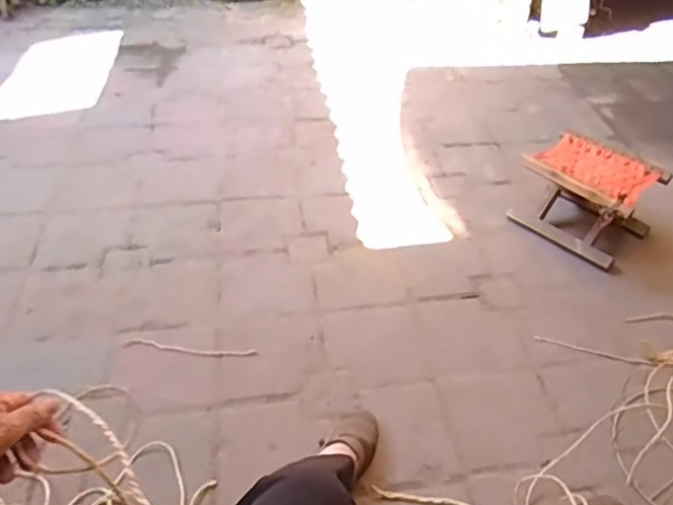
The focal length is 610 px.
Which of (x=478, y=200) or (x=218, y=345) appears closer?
(x=218, y=345)

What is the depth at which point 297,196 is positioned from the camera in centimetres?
163.2

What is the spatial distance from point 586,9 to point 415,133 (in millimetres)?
1275

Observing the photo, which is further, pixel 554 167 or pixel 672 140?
pixel 672 140

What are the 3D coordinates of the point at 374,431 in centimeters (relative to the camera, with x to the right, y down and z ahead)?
(6.5, 30.3, 102.5)

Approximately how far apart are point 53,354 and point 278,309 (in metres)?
0.432

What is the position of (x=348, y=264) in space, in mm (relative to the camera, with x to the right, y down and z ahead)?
(28, 27, 1427)

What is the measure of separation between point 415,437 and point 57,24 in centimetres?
228.7

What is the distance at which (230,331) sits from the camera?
1239 mm

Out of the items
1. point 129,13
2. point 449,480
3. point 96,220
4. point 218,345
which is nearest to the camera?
point 449,480

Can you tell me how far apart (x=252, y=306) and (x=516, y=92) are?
4.575 ft

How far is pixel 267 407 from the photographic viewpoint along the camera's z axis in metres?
1.106

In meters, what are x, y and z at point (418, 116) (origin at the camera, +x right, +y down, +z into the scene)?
(0.269, -0.448, 1.980)

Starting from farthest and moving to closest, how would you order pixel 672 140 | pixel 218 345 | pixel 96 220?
pixel 672 140, pixel 96 220, pixel 218 345

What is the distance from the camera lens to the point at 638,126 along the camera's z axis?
6.446 ft

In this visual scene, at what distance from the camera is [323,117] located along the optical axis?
197.0 cm

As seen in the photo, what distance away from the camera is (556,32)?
2.606 metres

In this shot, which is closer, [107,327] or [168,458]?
[168,458]

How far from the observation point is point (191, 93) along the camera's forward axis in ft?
6.871

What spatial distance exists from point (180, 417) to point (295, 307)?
328 mm

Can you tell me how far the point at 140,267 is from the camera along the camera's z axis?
138.7cm

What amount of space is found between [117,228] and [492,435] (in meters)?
0.983

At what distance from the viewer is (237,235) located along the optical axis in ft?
4.863
